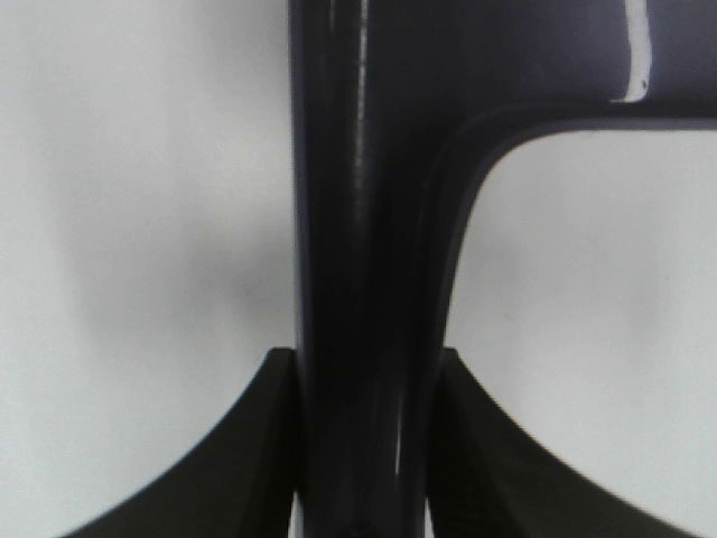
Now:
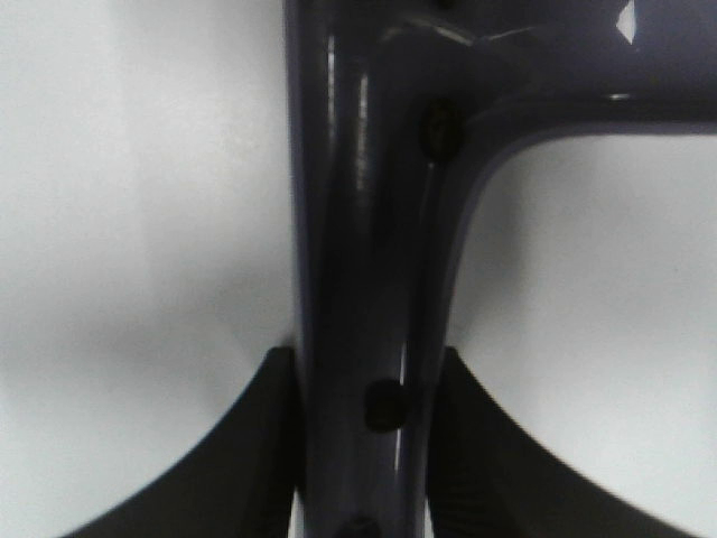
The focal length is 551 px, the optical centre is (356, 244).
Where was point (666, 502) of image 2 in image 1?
[644, 468]
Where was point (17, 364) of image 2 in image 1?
[185, 347]
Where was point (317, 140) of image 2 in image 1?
moved
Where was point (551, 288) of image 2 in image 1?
[552, 297]
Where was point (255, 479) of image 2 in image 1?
on the gripper
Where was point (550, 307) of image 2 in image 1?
[552, 310]
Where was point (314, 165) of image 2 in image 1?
moved
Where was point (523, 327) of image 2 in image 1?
[534, 325]
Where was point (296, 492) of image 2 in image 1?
on the gripper
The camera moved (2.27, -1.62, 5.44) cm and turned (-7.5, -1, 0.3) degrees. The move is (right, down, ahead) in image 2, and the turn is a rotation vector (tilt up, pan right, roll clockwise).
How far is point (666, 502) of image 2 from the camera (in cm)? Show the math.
Match in image 1: (644, 468)
Lens distortion: small
With the camera's turn undone = (644, 468) rotated by (7.5, 1, -0.3) degrees = (645, 388)
Parallax in y = 388 − 502 = -114 px
Pixels from centre = 388 − 244 = 144 px
Depth = (focal length × move down − pixels from centre × move ahead) ÷ parallax = (551 × (-1.62) − 144 × 5.44) ÷ (-114) = (-892.62 − 783.36) ÷ (-114) = -1675.98 ÷ (-114) = 14.7 cm
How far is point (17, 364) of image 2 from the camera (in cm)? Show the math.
Match in image 1: (185, 347)
Lens distortion: small
With the camera's turn undone = (185, 347) rotated by (7.5, 1, -0.3) degrees = (198, 274)
Parallax in x = 198 − 17 = 181 px
Pixels from centre = 198 − 356 = -158 px
Depth = (focal length × move right − pixels from centre × move ahead) ÷ parallax = (551 × 2.27 − (-158) × 5.44) ÷ 181 = (1250.77 − (-859.52)) ÷ 181 = 2110.29 ÷ 181 = 11.7 cm
